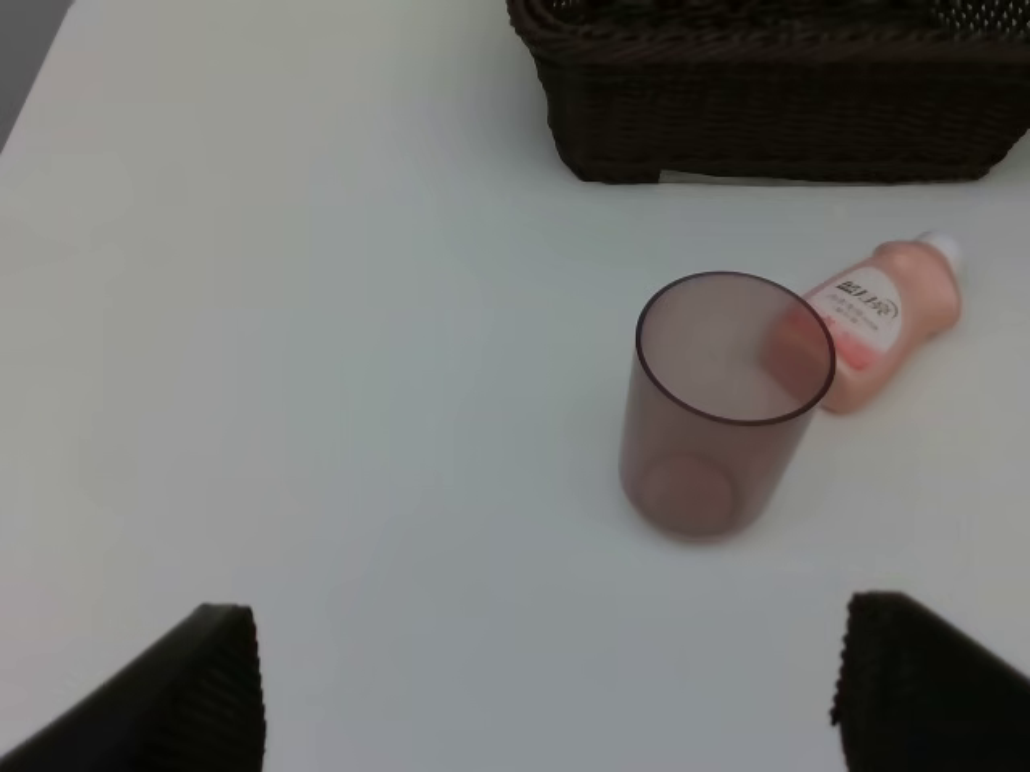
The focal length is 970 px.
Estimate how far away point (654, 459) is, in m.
0.35
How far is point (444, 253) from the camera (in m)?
0.49
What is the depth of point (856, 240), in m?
0.50
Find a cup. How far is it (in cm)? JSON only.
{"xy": [725, 402], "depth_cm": 38.4}
